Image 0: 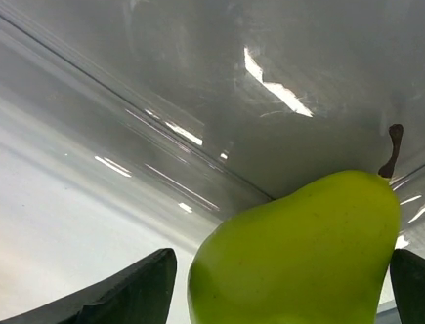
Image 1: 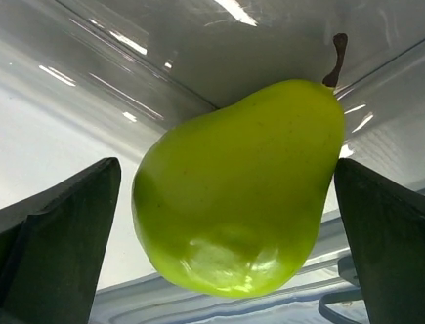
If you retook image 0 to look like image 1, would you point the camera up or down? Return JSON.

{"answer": "down"}

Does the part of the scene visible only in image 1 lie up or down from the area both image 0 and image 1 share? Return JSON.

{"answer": "down"}

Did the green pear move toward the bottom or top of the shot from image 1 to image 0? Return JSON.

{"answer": "bottom"}

